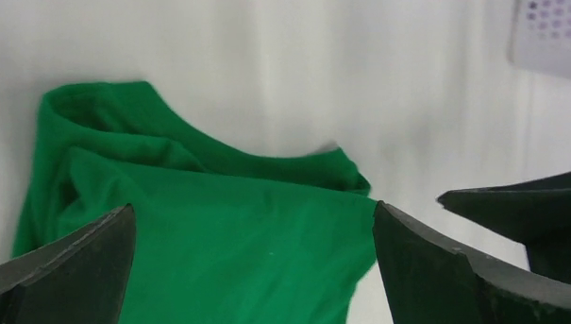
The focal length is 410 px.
Input: Estimate the real-world distance between the spot at pixel (339, 123) and the spot at pixel (568, 91).
Output: Best guess: 40.5 cm.
Input: Give the depth of the spot at pixel (339, 123) relative to the camera.
Output: The depth is 32.0 cm.
Input: The spot at pixel (8, 180) or the spot at pixel (568, 91), farther from camera?
Output: The spot at pixel (568, 91), by depth.
Input: In three-dimensional space, how far apart are the spot at pixel (265, 155) and the spot at pixel (254, 265)?
Output: Somewhere around 7.6 cm.
Input: Is the spot at pixel (26, 274) in front of the spot at pixel (269, 92), as seen from the camera? Write 1 for yes and 0 for no.
Output: 1
Input: For this image, determine the depth of the spot at pixel (254, 265).
Output: I'd estimate 27.9 cm.
